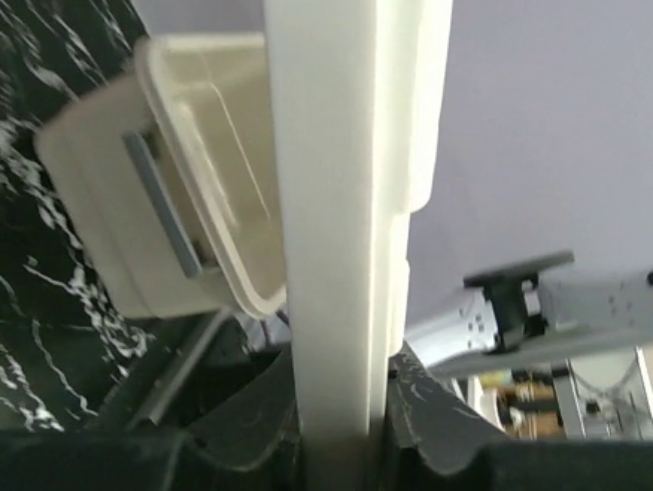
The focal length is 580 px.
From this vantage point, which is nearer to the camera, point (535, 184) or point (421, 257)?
point (535, 184)

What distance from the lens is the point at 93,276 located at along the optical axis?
49.1 centimetres

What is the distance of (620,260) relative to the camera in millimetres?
751

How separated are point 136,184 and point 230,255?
8.7cm

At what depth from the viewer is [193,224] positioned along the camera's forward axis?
415 mm

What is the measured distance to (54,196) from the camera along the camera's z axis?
476 mm

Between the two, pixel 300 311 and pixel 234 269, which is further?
pixel 234 269

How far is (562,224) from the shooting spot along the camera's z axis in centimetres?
74.7

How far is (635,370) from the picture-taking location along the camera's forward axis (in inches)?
34.60

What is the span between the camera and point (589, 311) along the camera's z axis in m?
0.554

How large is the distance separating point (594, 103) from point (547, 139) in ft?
0.214

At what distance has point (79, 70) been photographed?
21.28 inches

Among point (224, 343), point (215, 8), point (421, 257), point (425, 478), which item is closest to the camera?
point (425, 478)

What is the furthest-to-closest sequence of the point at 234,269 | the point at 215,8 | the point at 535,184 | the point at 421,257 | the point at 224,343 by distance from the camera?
the point at 421,257 > the point at 535,184 > the point at 215,8 > the point at 224,343 > the point at 234,269

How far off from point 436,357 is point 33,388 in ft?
1.151

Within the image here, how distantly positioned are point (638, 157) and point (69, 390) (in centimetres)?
65.9

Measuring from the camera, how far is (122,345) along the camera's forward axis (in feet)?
1.647

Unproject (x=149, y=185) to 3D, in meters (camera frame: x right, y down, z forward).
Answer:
(-0.116, -0.039, 0.390)

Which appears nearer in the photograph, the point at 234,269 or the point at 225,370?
the point at 234,269

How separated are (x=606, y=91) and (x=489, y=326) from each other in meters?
0.312

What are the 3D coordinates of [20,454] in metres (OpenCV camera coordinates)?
(-0.018, 0.012, 0.034)

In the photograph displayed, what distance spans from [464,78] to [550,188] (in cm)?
18.1

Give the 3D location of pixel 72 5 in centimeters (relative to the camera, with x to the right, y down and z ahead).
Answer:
(-23.5, -22.3, 55.4)
